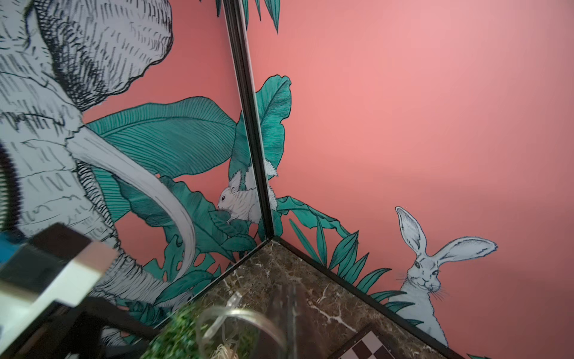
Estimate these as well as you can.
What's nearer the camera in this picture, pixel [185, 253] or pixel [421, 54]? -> pixel [421, 54]
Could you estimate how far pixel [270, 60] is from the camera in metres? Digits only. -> 0.538
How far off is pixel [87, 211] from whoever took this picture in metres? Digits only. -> 0.428
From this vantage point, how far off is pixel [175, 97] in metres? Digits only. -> 0.493
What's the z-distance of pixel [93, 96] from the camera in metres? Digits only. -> 0.390
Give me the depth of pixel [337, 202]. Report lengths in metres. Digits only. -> 0.562
